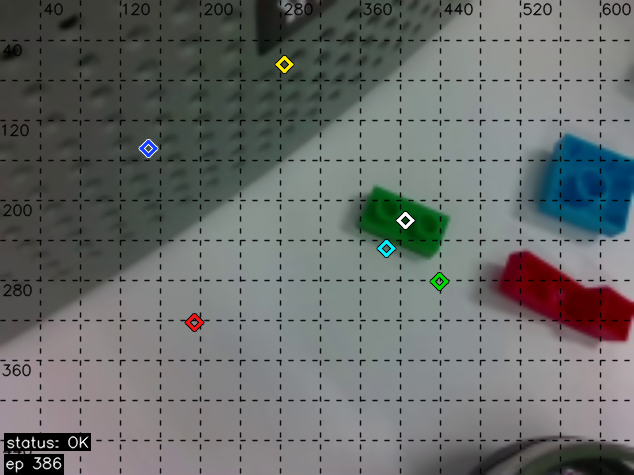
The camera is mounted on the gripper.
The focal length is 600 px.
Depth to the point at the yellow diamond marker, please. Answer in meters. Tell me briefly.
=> Somewhere near 0.156m.
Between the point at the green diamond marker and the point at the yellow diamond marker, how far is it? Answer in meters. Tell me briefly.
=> About 0.111m.
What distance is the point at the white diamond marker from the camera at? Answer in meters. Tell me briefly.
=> 0.225m, roughly.
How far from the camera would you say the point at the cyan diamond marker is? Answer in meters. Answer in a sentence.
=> The depth is 0.231m.
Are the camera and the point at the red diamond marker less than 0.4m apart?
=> yes
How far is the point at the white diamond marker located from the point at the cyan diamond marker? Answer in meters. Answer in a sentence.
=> I'd say 0.014m.
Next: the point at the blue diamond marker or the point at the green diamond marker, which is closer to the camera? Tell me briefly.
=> Should be the point at the blue diamond marker.
